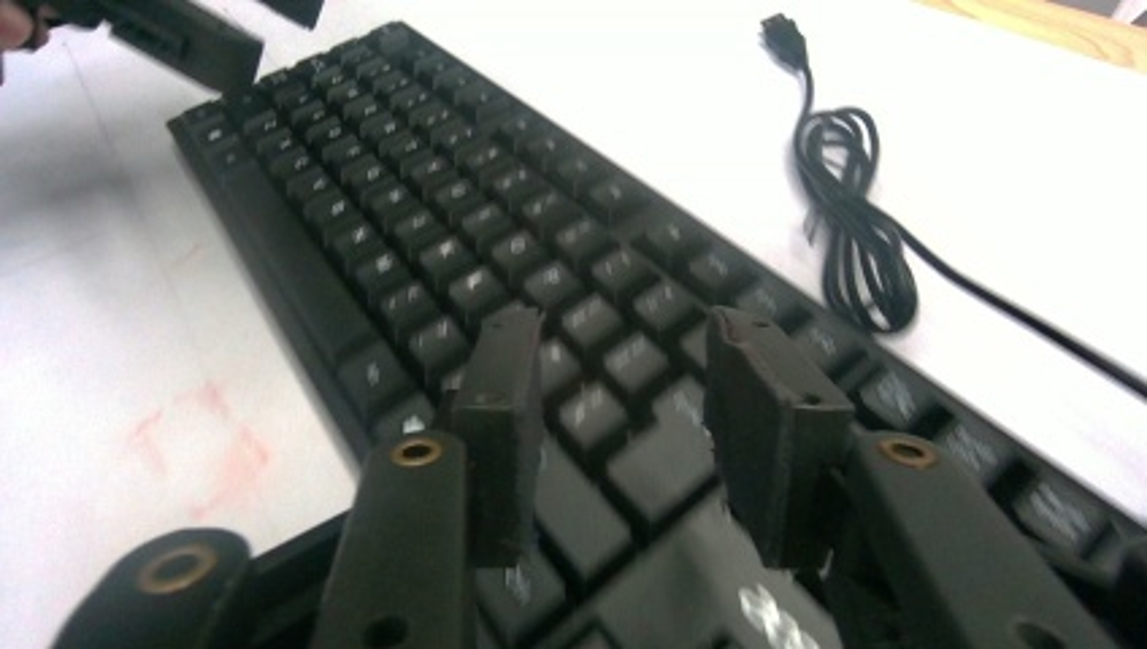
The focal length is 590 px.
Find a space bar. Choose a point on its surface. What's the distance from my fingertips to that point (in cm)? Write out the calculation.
Where the fingertips would meet: at (619, 358), depth ≈ 11.2 cm
Space bar: at (328, 312), depth ≈ 18.3 cm
Forward = object depth - fingertip depth = 18.3 - 11.2 = 7.1 cm
Right of the fingertips ≈ -8.5 cm
Down from the fingertips ≈ -1.0 cm
Total distance = √(forward² + right² + down²) = √(7.1² + (-8.5)² + (-1.0)²) = 11.1 cm
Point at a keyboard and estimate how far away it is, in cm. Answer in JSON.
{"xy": [423, 212], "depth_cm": 20.6}
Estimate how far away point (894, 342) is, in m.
0.181
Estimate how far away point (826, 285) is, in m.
0.196
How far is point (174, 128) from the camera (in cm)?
26.8
